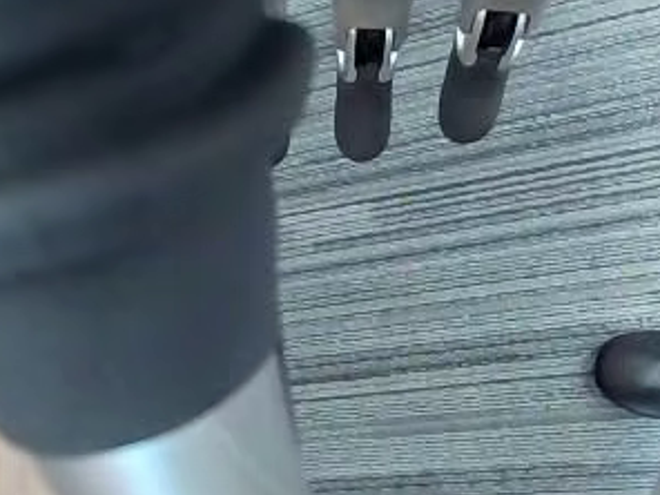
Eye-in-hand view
Can you tell me whether the point at <614, 415> or the point at <253, 400> is closer to the camera? The point at <253, 400>
Looking at this photo, what's the depth of the point at <513, 453>, in cm? Roughly is fine. Don't use digits. Fifty-seven centimetres
What is the distance between the camera and the point at <103, 400>, in cm? Roughly is fine. Don't use digits. Six centimetres
Compute the depth of the point at <319, 148> in camera coordinates. Report lengths in cm. Roughly is fine. Don't use digits. Sixty-six centimetres
